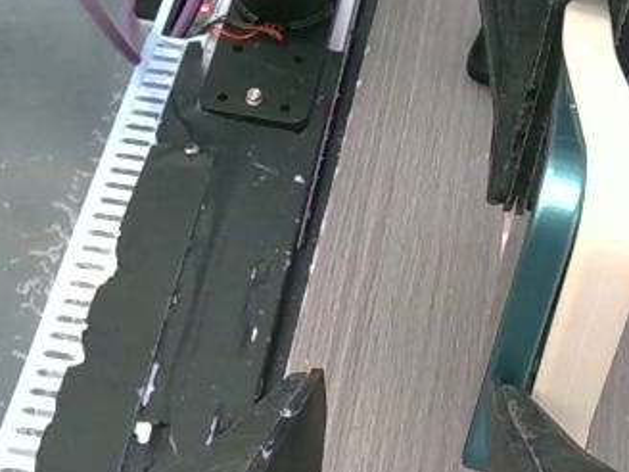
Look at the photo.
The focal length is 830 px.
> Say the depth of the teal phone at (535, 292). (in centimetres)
around 13.7 centimetres
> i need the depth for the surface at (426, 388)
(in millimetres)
around 456 millimetres
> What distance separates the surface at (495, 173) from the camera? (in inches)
around 9.4 inches
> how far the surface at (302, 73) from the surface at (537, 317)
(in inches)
around 17.1 inches
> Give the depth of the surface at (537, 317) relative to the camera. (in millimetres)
around 138 millimetres
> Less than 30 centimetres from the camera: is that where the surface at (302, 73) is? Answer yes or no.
no
